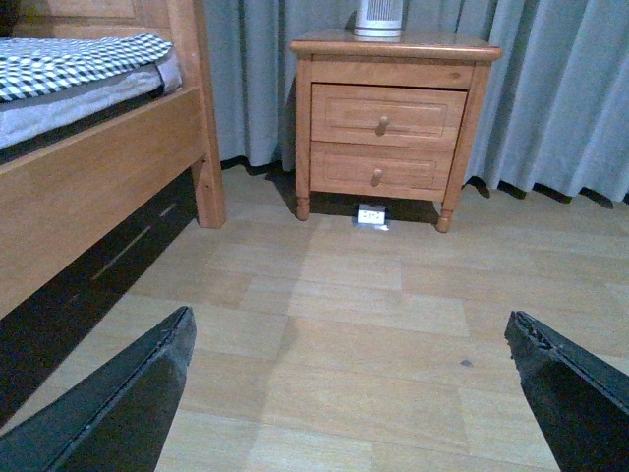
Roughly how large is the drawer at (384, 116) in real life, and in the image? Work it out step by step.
True size: about 36.9 cm
Edge pixels: (312, 112), (460, 121)
Size in pixels = sqrt((460 - 312)^2 + (121 - 112)^2) = 148 px
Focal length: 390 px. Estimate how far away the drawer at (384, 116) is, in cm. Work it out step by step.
Distance from the camera = focal length * true size / size in pixels = 390 * 36.9 / 148 = 97.2 cm
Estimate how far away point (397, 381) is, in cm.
69.5
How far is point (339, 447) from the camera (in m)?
0.585
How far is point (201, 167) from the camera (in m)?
1.023
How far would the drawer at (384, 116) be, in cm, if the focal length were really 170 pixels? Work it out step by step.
Distance from the camera = focal length * true size / size in pixels = 170 * 36.9 / 148 = 42.4 cm
